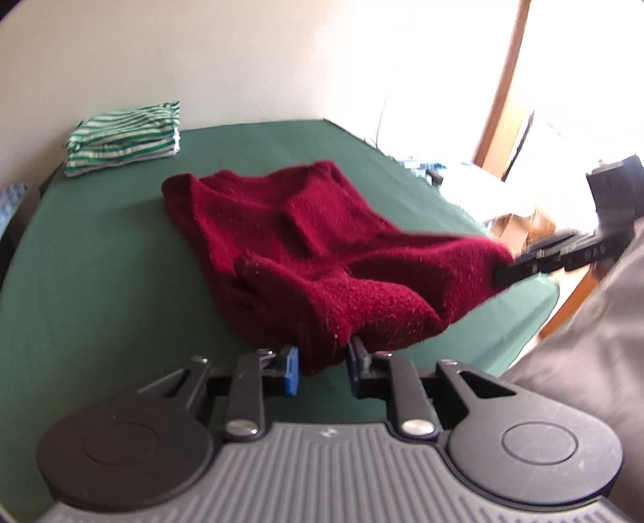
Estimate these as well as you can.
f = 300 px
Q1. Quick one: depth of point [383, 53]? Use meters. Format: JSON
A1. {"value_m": 0.770}

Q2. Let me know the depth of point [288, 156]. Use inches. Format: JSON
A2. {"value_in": 23.3}

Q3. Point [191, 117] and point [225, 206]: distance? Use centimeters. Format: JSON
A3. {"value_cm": 51.2}

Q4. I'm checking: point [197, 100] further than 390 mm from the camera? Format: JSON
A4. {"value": true}

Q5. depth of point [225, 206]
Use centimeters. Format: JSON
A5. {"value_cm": 33.3}

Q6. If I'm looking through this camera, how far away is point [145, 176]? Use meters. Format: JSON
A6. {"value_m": 0.450}

